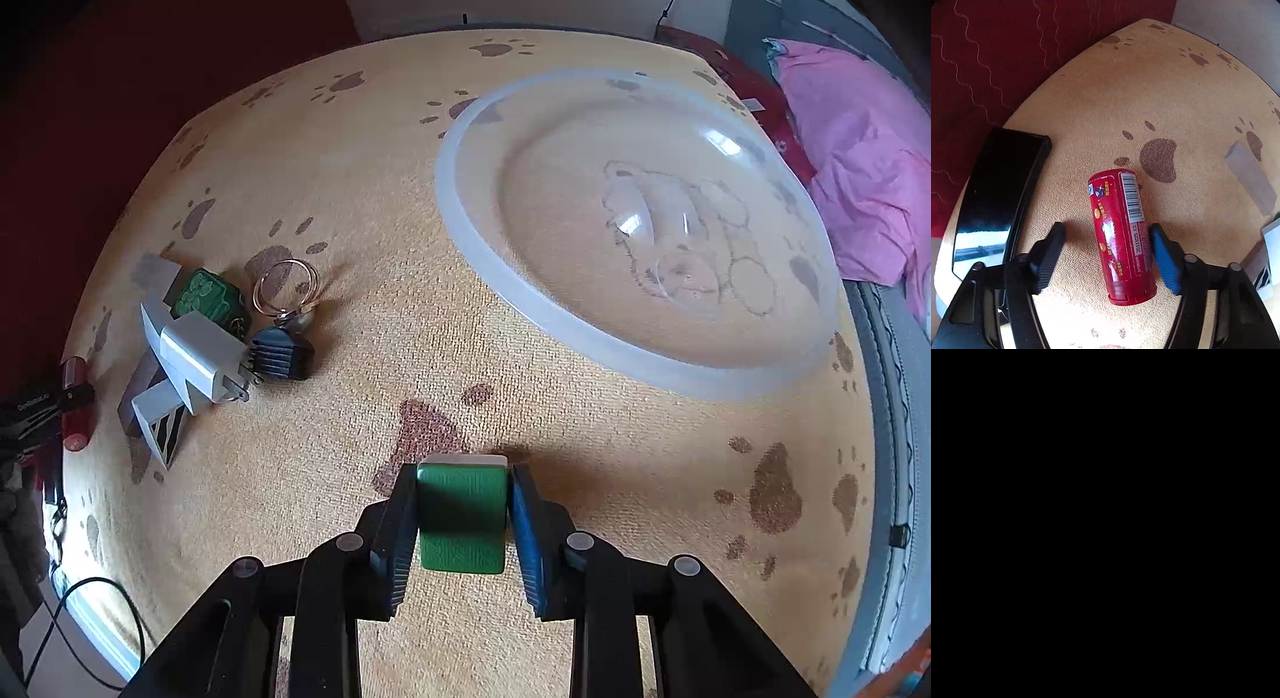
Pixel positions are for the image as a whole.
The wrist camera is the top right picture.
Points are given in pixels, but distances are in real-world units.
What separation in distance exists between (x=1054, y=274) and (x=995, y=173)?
0.329ft

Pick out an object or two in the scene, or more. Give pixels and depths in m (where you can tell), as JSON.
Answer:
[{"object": "glossy black box", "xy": [998, 193], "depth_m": 0.120}, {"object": "red tube", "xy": [1121, 233], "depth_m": 0.094}, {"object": "yellow paw-print cloth", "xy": [1159, 93], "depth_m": 0.167}, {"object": "grey block", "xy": [1251, 176]}]

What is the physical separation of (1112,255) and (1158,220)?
51mm

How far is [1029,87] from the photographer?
0.528 ft

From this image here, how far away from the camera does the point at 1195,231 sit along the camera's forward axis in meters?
0.121

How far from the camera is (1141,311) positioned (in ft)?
0.324

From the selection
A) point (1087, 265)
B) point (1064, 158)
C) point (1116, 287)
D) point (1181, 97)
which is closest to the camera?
point (1116, 287)

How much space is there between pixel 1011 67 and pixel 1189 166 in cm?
20.5

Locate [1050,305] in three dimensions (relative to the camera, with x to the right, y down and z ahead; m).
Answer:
(-0.045, 0.106, 0.098)

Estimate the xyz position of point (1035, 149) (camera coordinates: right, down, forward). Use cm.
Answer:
(-6.0, -2.2, 13.3)

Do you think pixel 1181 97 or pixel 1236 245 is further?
pixel 1181 97

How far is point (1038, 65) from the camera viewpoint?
0.506ft

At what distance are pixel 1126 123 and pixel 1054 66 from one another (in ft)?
0.420

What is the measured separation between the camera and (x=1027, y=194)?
0.123m

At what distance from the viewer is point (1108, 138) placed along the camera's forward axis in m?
0.146

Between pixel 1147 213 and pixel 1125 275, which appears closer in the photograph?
pixel 1125 275

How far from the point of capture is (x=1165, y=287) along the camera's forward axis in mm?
106

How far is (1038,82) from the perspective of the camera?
0.551 feet
